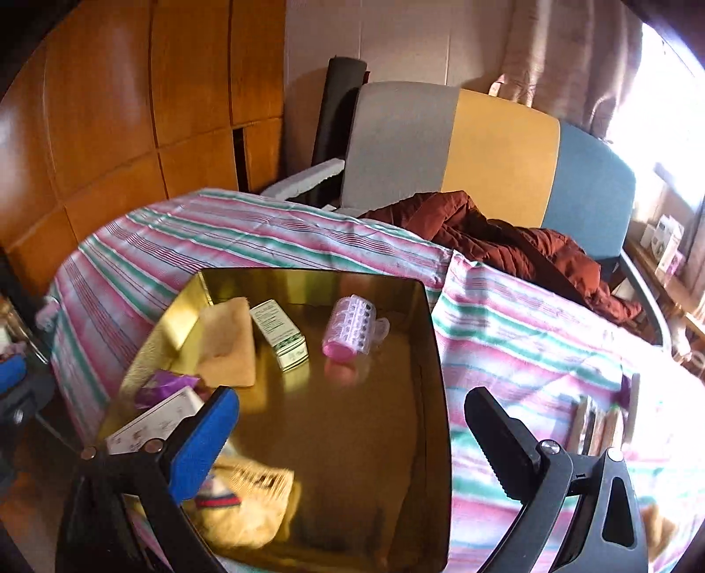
pixel 389,229 to pixel 157,200 straight line (mm)	839
pixel 144,361 to pixel 324,392 straight line (mm)	185
pixel 178,236 to pixel 266,268 straight line (mm)	338
